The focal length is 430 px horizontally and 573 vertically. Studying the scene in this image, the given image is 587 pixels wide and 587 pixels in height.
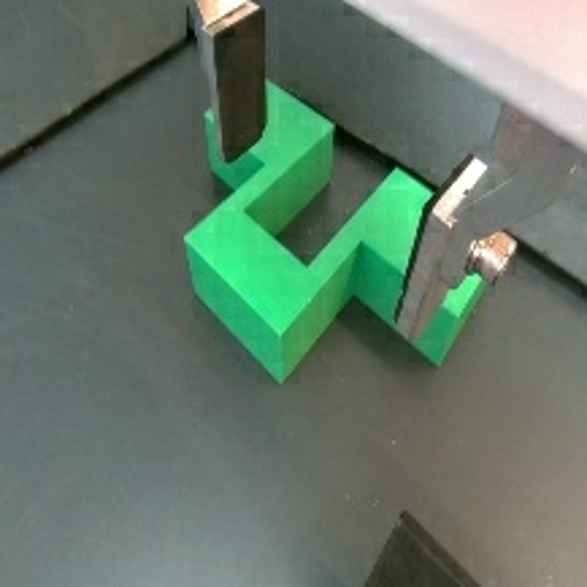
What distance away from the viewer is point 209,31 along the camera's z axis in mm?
145

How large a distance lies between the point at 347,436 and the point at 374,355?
35mm

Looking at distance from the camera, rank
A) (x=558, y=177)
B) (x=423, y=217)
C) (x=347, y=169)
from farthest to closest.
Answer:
(x=347, y=169) > (x=423, y=217) > (x=558, y=177)

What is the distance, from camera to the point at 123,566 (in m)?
0.155

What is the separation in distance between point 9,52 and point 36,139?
0.040 m

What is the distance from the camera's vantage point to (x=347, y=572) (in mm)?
156

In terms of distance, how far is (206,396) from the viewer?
0.190m

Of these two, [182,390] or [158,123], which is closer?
[182,390]

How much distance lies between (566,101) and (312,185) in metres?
0.188

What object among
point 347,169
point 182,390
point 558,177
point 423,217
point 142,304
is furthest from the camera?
point 347,169

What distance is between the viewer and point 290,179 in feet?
0.746

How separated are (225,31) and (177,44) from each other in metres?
0.209

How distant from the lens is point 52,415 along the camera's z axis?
0.184m

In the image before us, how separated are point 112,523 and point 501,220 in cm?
15.7

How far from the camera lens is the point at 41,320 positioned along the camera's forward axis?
0.682 feet

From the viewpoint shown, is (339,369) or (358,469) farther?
(339,369)

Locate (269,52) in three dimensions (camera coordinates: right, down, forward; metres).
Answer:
(-0.017, -0.129, 0.304)

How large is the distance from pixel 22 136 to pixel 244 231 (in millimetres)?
169

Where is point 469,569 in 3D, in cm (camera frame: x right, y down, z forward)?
(6.6, 7.8, 15.7)

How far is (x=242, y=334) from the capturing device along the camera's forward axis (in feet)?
0.648

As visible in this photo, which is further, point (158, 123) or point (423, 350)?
point (158, 123)

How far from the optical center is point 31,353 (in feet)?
0.651

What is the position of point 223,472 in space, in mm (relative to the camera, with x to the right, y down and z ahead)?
(-29, 55, 173)
